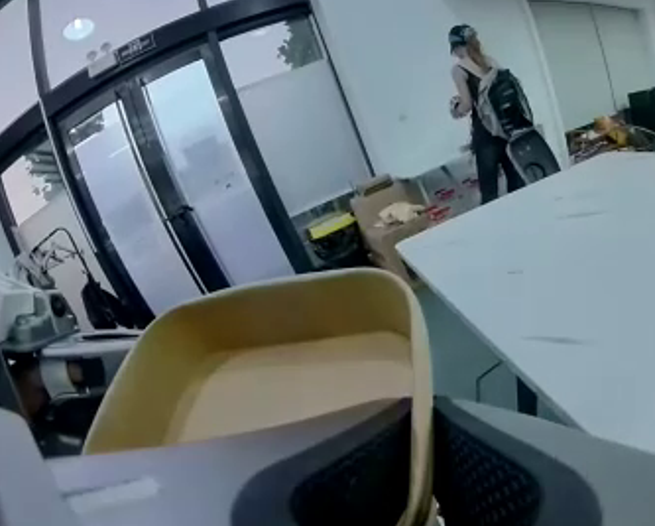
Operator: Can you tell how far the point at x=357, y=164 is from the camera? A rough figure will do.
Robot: Somewhere near 2.8 m.
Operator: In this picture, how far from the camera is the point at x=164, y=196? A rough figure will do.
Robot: About 2.6 m.
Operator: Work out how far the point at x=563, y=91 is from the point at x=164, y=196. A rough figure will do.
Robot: My estimate is 4.6 m.
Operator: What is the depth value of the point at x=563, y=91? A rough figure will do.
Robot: 2.6 m, roughly.
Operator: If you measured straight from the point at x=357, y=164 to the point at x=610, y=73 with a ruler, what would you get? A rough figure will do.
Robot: Somewhere around 4.2 m.
